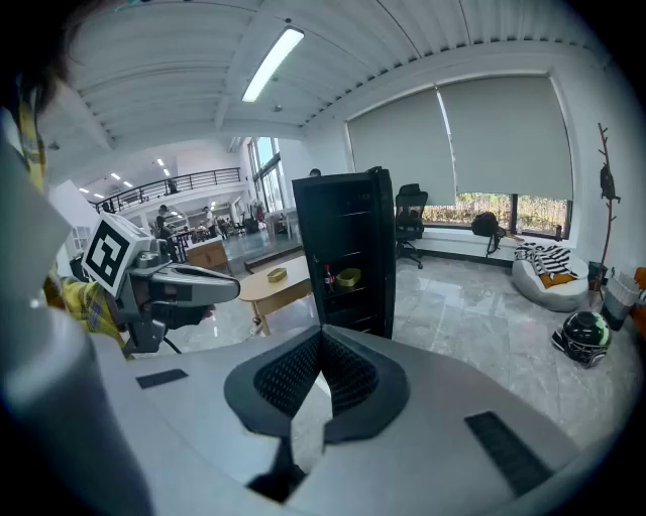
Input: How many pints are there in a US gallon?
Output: There are eight pints in a US gallon.
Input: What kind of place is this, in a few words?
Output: A large, bright indoor workspace
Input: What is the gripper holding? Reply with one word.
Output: Nothing
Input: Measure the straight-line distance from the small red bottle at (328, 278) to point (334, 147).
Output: Looks like 3.01 metres.
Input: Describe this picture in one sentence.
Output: A fisheye view past a gripper's jaws shows a bright room with a tall dark cabinet-like unit with shelves, a light wooden table, an office chair, a beanbag and a helmet on a shiny tiled floor.
